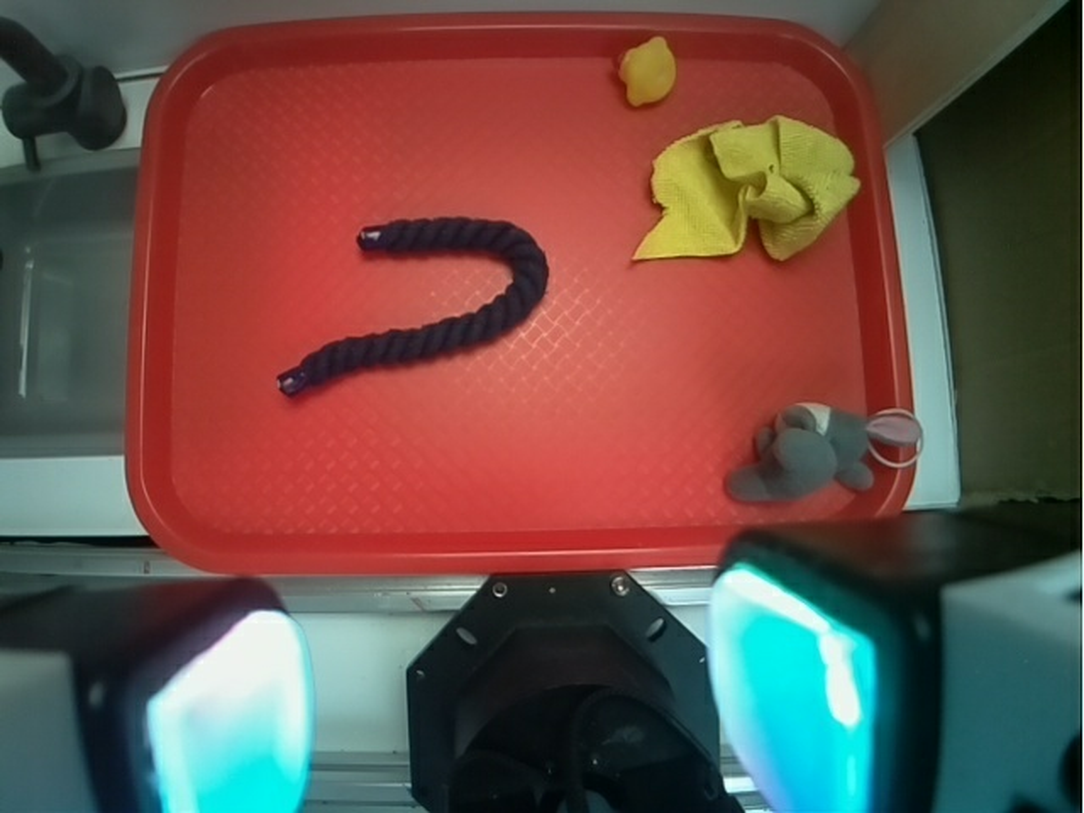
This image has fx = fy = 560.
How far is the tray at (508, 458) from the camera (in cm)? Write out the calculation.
Physical span ≈ 41.1 cm
Edge pixels: (131, 297), (900, 291)
Span in pixels = sqrt((900 - 131)^2 + (297 - 291)^2) = 769 px
Depth = focal length * physical span / span in pixels = 560 * 41.1 / 769 = 29.9 cm
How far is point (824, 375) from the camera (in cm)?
30.3
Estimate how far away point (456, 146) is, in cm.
30.5
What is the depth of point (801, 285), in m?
0.307
